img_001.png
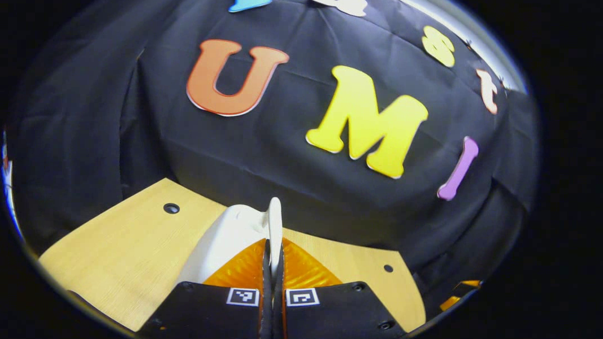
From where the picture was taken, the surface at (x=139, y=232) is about 0.268 m away.
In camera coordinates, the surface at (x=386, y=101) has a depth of 0.461 m.
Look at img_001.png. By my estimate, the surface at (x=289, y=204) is 0.561 m from the camera.
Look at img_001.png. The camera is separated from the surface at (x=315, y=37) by 0.396 m.
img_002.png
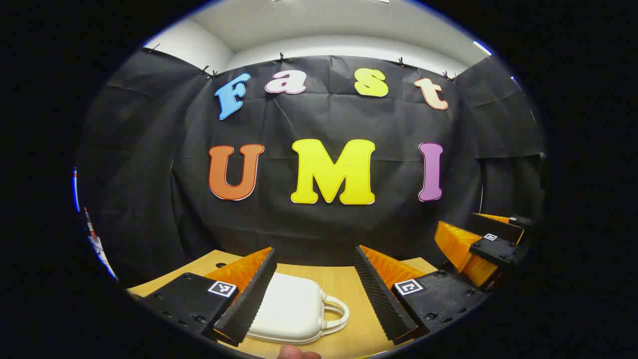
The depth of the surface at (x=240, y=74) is 0.634 m.
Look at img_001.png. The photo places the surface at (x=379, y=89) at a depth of 0.449 m.
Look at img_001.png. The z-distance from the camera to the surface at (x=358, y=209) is 0.570 m.
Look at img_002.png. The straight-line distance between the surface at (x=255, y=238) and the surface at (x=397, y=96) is 1.041 m.
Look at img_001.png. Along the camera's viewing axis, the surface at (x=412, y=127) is 0.485 m out.
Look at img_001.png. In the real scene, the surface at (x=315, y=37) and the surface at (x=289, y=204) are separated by 0.605 m, point to point.
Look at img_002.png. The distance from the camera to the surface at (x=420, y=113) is 0.610 m.
